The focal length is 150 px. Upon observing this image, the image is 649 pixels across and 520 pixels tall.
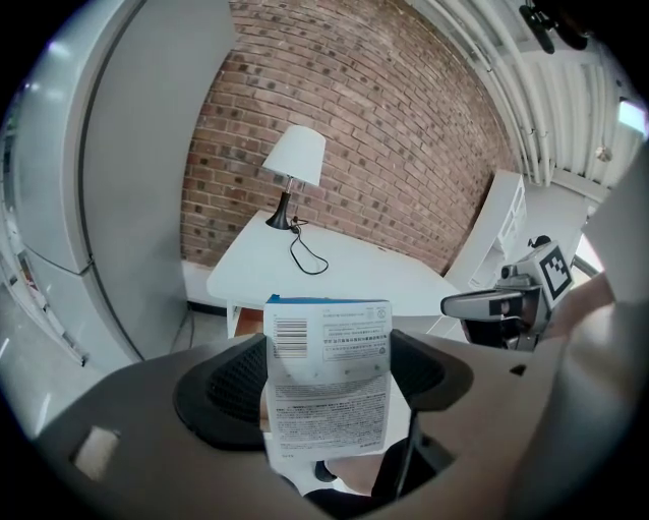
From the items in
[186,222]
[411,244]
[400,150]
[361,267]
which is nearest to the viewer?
[361,267]

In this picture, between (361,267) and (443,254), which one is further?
(443,254)

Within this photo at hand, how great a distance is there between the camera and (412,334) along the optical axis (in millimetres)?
74

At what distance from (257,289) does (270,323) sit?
8.03 inches

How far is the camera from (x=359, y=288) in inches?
15.97

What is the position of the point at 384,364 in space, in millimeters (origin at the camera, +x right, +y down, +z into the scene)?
(36, 65, 80)

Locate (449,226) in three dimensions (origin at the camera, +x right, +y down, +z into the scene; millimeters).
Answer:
(1102, -299, 1117)

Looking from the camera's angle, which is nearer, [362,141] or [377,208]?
[362,141]

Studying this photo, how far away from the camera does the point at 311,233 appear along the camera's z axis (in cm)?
68.7

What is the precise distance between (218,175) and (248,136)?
0.229 m

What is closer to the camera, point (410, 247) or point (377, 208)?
point (377, 208)

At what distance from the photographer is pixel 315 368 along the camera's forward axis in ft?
0.252

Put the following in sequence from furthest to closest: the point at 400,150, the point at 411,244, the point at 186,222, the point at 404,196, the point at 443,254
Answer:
the point at 443,254 → the point at 411,244 → the point at 404,196 → the point at 400,150 → the point at 186,222

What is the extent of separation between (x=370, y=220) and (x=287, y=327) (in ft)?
3.043

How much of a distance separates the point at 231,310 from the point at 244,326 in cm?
14.3

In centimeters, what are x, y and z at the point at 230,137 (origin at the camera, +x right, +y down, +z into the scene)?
(-43.1, -55.5, 52.7)

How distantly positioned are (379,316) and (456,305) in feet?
0.514

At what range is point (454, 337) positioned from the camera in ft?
3.543

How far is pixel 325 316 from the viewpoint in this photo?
8.3cm

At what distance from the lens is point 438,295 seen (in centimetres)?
59.8

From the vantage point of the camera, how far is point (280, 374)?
0.246 ft

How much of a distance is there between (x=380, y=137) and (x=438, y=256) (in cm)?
117.8

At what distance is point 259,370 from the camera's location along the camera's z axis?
0.069 metres
